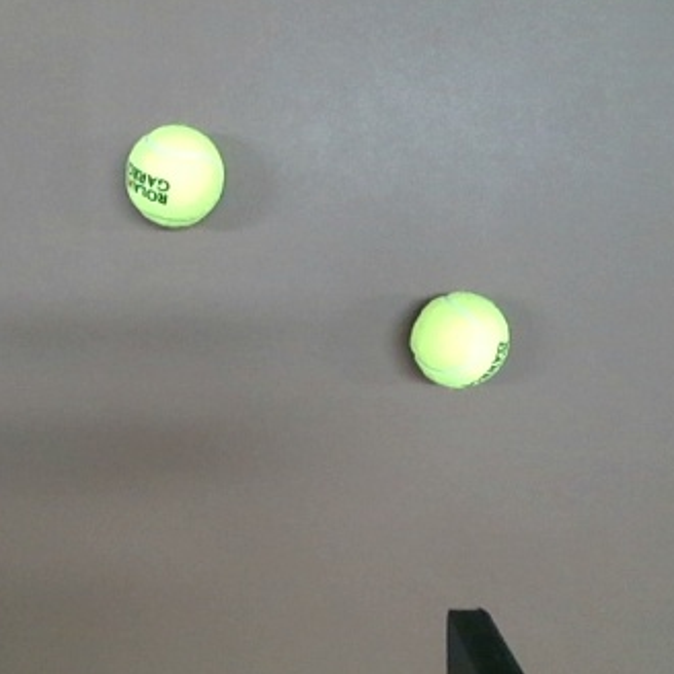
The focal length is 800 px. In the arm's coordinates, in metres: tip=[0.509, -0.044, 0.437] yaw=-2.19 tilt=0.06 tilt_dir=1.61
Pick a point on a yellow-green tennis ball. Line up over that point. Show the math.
Yellow-green tennis ball: pixel (175, 167)
Spot straight below the gripper: (272, 326)
Offset right in the picture ≈ -0.060 m
Offset up in the picture ≈ 0.115 m
Picture right, in the arm's axes = (cos(yaw), sin(yaw)) = (cos(-2.19), sin(-2.19)) = (-0.580, -0.814)
Picture up, in the arm's axes = (-sin(yaw), cos(yaw)) = (0.814, -0.580)
Move = offset right * picture right + offset up * picture up = -0.060 * (-0.580, -0.814) + 0.115 * (0.814, -0.580) = (0.128, -0.018) m
Goal = tip + move = (0.509, -0.044) + (0.128, -0.018) = (0.637, -0.062) m
Length of the move = sqrt(0.128^2 + (-0.018)^2) = 0.129 m
Lined up before the move (within 0.02 m)? 0.129 >= 0.02, so no
